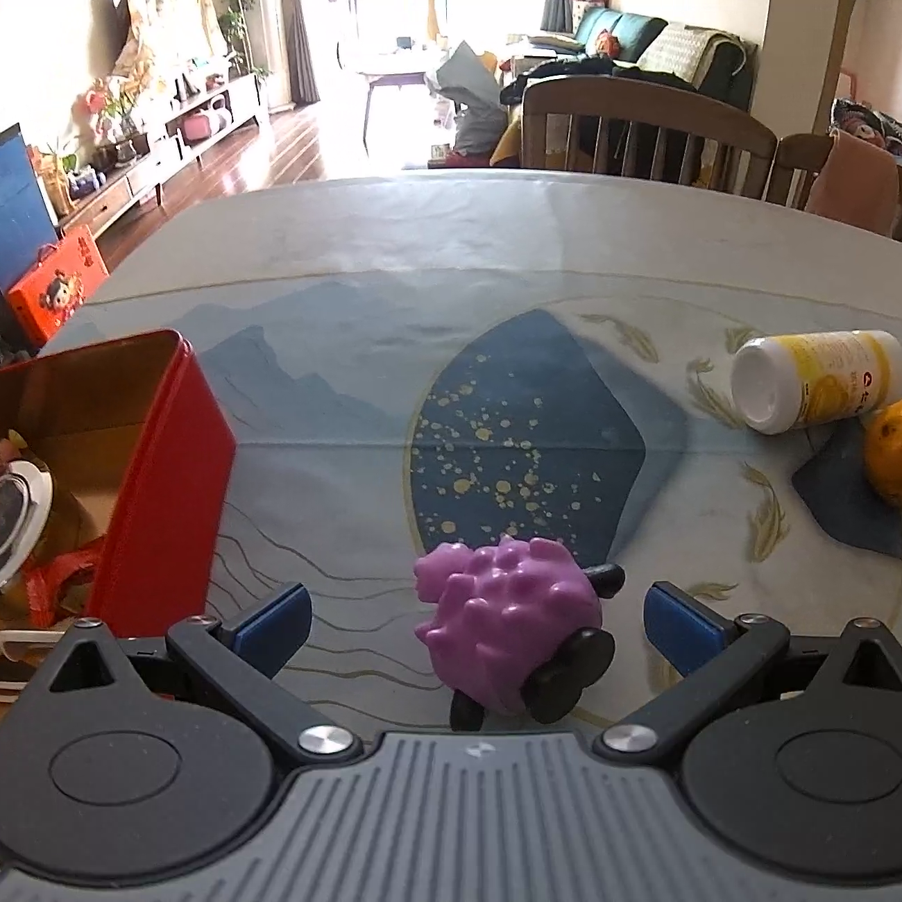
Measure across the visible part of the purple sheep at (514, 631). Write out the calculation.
Real size ≈ 5.3 cm
Opposite edges: (415, 633), (606, 631)
Size in the image = √((606 − 415)² + (633 − 631)²) = 191 px
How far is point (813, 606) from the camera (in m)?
0.169
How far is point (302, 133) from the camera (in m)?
2.989
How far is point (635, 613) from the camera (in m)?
0.172
